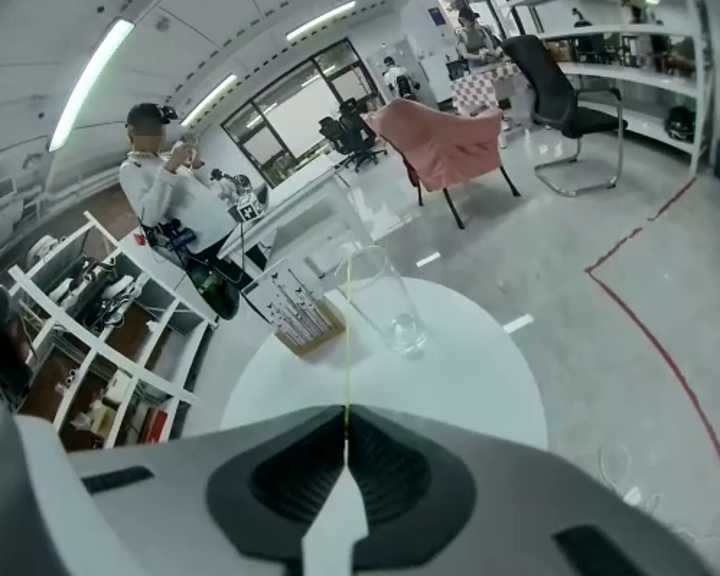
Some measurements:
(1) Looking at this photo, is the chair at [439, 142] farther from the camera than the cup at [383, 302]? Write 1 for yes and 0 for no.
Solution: 1
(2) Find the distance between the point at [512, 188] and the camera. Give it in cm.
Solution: It's about 128.5 cm away.
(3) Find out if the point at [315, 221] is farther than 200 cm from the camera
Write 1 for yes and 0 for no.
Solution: 0
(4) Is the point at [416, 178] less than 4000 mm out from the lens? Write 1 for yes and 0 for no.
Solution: 1
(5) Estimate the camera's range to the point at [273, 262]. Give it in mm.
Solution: Close to 1032 mm.
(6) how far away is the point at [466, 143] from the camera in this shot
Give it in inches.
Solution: Around 41.1 in.
